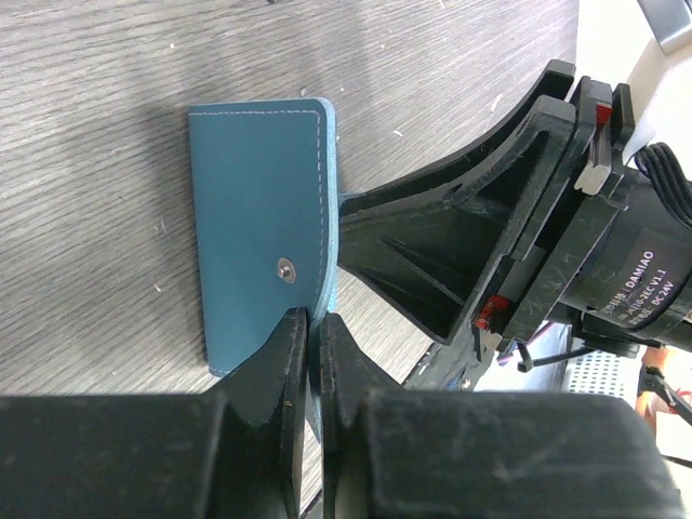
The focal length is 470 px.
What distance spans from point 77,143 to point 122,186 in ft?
0.064

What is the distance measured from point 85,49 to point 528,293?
16.7 centimetres

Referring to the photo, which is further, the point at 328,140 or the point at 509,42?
the point at 509,42

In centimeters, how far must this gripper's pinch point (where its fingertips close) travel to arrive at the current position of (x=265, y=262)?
2.3

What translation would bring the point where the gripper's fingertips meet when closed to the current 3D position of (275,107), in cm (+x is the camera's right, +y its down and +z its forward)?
(-0.8, -6.2, -1.7)

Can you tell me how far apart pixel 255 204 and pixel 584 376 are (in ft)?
2.667

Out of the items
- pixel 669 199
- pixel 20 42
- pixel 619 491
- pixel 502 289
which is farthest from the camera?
pixel 502 289

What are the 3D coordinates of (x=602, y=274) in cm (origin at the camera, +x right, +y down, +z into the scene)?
(8.8, 0.5, 16.6)

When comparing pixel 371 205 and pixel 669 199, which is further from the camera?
pixel 371 205

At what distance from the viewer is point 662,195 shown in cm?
15.7

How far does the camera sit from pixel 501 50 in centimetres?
40.1

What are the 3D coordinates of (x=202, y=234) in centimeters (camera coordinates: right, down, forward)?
(-5.3, -0.9, 17.1)

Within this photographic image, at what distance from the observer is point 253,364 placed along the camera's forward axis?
0.093 meters

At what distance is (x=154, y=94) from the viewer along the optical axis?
0.155 meters

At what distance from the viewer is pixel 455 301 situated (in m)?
0.197

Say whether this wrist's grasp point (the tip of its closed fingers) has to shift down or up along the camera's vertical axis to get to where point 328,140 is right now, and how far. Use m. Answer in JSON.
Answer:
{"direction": "up", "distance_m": 0.050}

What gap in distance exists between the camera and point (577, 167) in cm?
14.3

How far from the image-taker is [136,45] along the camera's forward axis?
5.80 inches

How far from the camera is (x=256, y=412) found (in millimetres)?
68

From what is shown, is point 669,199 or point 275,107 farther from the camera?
point 669,199

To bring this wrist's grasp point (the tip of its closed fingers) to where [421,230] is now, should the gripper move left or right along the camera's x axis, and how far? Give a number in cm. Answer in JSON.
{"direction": "right", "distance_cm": 4.3}

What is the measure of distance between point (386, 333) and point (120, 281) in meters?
0.198

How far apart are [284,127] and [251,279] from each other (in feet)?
0.176

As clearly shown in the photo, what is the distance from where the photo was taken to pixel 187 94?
0.165 m

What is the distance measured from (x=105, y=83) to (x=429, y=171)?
5.25 inches

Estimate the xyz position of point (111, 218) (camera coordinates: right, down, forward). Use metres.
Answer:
(-0.078, -0.013, 0.150)

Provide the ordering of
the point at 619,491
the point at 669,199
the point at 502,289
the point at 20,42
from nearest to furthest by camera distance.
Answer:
1. the point at 619,491
2. the point at 20,42
3. the point at 669,199
4. the point at 502,289
